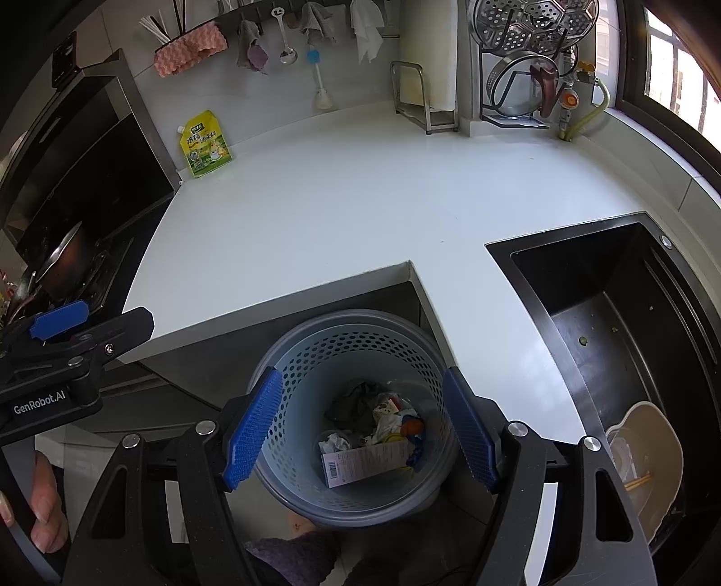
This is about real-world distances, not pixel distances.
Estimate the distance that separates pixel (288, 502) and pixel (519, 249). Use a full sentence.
The direct distance between pixel (288, 502) and pixel (519, 249) works out to 39cm.

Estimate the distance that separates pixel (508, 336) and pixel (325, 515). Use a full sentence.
The direct distance between pixel (508, 336) and pixel (325, 515) works out to 26cm.

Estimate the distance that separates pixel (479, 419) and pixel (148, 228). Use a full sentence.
The direct distance between pixel (479, 419) and pixel (148, 228) works out to 76cm.

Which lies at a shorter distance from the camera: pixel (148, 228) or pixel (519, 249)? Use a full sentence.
Checking pixel (148, 228) against pixel (519, 249), the one with less depth is pixel (519, 249).

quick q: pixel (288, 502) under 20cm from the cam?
No

